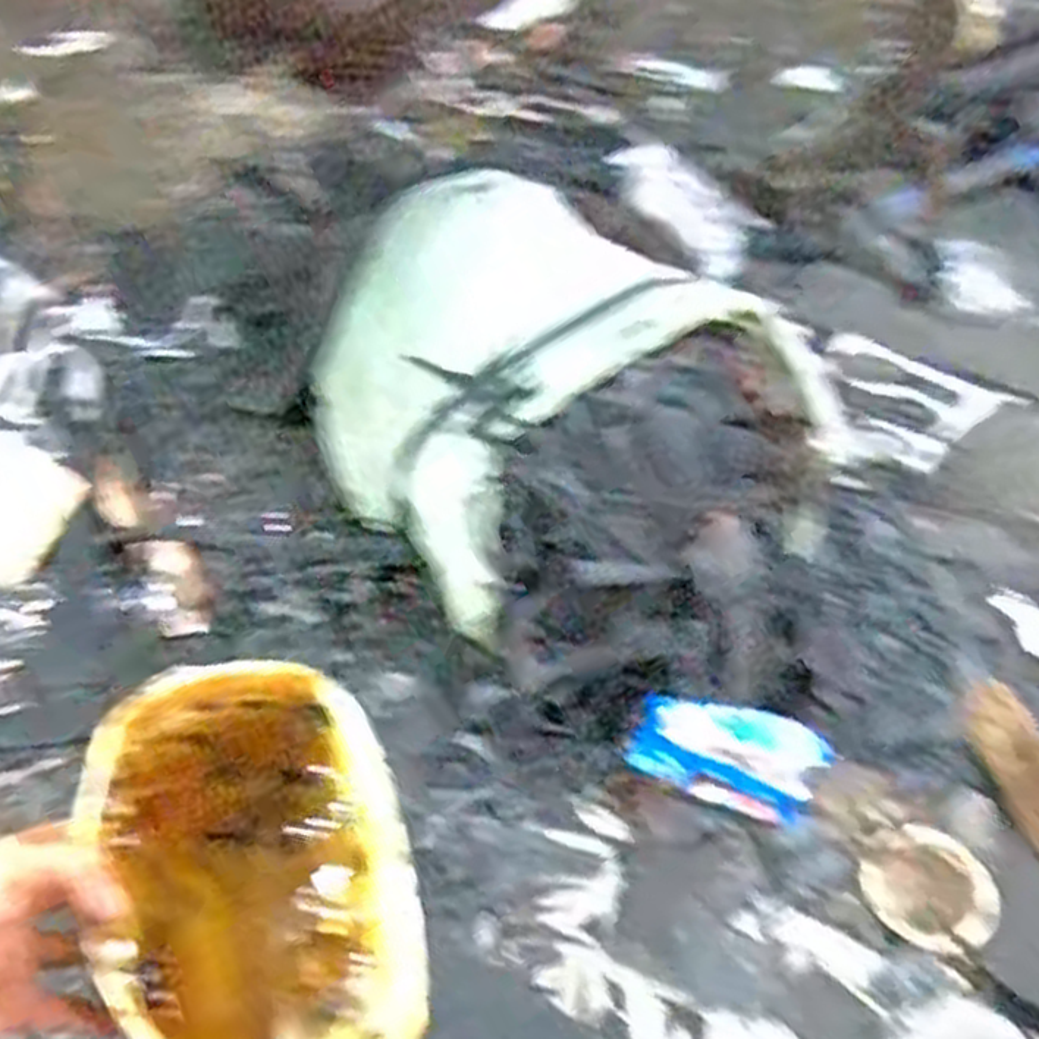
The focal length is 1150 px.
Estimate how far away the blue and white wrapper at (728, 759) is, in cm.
142.5
